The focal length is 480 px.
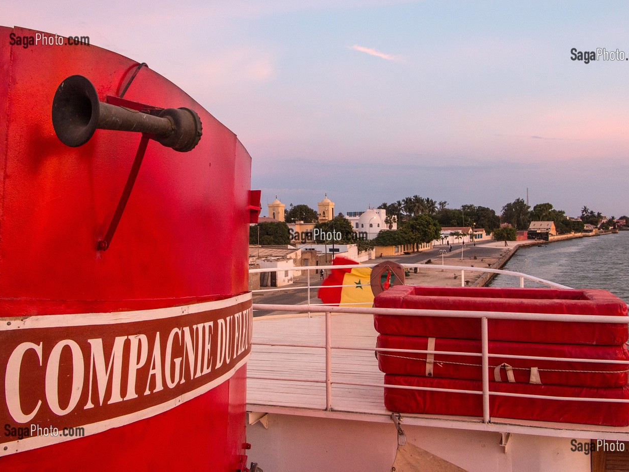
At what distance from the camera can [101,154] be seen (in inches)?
80.0

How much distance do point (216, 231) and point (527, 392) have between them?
2.78m

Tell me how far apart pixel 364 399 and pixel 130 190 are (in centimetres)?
325

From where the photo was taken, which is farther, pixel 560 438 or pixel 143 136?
pixel 560 438

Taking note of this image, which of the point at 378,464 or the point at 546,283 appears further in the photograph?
the point at 546,283

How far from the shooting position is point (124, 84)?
214cm

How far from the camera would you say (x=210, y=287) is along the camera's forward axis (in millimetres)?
2745

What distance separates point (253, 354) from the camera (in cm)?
643

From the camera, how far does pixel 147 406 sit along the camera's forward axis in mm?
2187

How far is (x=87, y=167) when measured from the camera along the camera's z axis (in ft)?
6.46

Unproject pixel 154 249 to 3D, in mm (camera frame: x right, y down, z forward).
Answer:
(-755, 62, 2302)

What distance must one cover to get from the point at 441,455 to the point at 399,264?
4.46 metres

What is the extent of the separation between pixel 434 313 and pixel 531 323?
78cm

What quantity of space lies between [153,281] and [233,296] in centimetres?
79

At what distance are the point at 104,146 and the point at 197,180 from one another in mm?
639

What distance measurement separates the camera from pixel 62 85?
5.47 feet

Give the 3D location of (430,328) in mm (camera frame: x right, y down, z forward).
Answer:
(981, 778, 4057)

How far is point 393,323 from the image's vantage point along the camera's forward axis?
4.12 m

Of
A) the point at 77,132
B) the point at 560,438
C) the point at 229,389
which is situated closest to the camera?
the point at 77,132

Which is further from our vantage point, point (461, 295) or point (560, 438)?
point (461, 295)

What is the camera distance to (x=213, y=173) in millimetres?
2815

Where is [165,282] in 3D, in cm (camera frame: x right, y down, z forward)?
(-72, 23, 236)

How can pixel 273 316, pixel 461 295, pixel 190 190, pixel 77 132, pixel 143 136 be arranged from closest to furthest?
pixel 77 132 < pixel 143 136 < pixel 190 190 < pixel 461 295 < pixel 273 316
